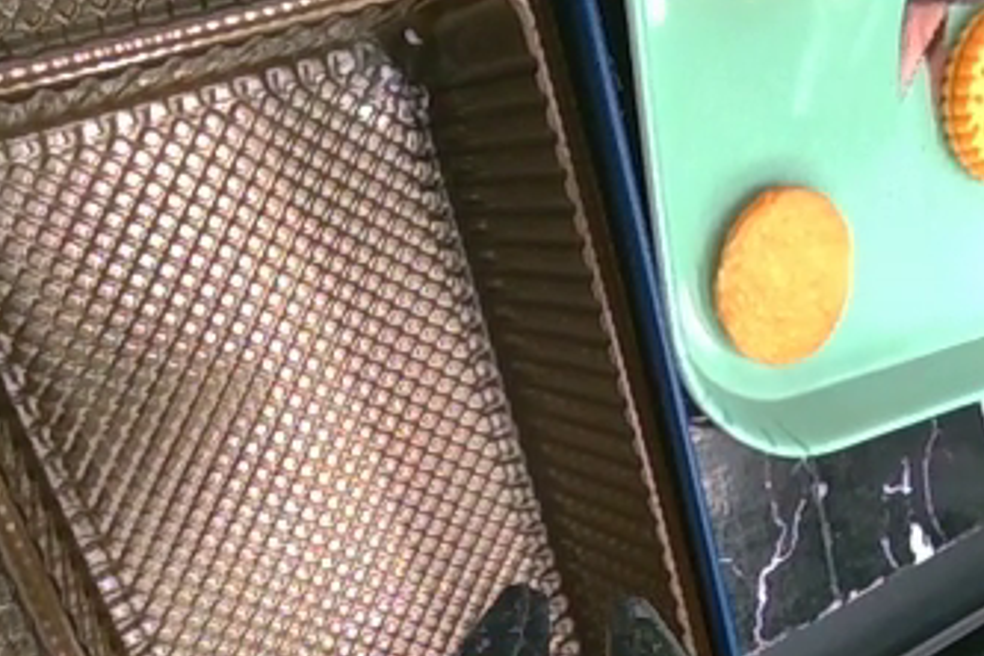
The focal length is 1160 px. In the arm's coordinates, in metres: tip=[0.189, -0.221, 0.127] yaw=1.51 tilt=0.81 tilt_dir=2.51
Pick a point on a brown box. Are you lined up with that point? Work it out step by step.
Brown box: at (214, 335)
Spot straight below the gripper: (350, 467)
Offset right in the image ~ -0.025 m
Offset up in the image ~ 0.028 m
Image right, in the arm's axes = (cos(yaw), sin(yaw)) = (cos(1.51), sin(1.51)) = (0.061, 0.998)
Image up, in the arm's axes = (-sin(yaw), cos(yaw)) = (-0.998, 0.061)
Move = offset right * image right + offset up * image up = -0.025 * (0.061, 0.998) + 0.028 * (-0.998, 0.061) = (-0.029, -0.023) m
Target = tip + move = (0.189, -0.221) + (-0.029, -0.023) = (0.160, -0.244) m
Distance to move = sqrt((-0.029)**2 + (-0.023)**2) = 0.037 m
Lined up (within 0.02 m)? 0.037 >= 0.02, so no
